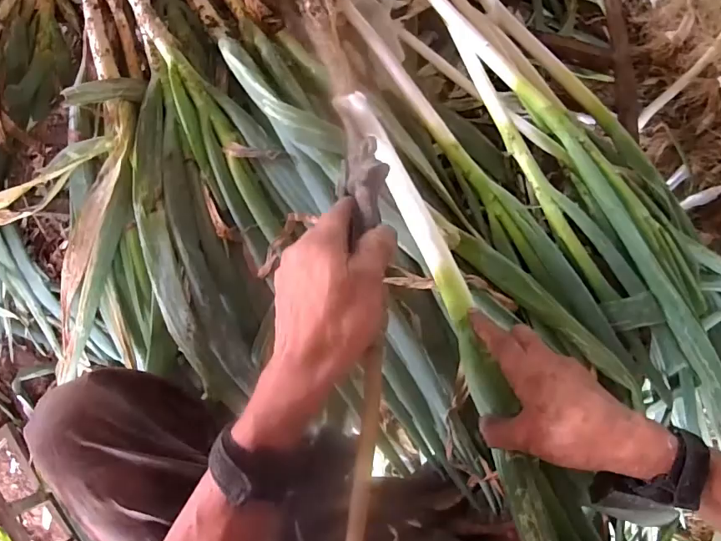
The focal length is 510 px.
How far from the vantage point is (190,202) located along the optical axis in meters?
0.580

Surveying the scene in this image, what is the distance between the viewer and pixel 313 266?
13.06 inches

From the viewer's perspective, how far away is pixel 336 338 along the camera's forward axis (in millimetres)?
316

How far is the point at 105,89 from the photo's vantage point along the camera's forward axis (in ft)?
1.890

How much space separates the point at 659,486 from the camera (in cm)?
29.2

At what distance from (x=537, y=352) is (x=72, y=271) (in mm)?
567

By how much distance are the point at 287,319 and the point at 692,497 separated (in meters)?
0.312

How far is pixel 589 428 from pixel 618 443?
0.024 metres

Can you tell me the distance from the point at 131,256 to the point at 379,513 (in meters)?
0.426

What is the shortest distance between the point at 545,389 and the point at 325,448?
20.2 cm

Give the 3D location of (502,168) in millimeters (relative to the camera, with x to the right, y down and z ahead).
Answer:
(180, -128, 623)

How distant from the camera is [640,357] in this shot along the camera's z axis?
482mm

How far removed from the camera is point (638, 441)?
0.299 m

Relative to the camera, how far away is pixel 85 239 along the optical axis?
588 mm

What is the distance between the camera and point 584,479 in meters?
0.371

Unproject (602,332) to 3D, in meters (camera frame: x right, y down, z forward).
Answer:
(0.247, 0.061, 0.478)

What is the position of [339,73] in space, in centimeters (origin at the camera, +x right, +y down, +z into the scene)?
(-2.3, -23.8, 58.8)

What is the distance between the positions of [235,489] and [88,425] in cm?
18.7
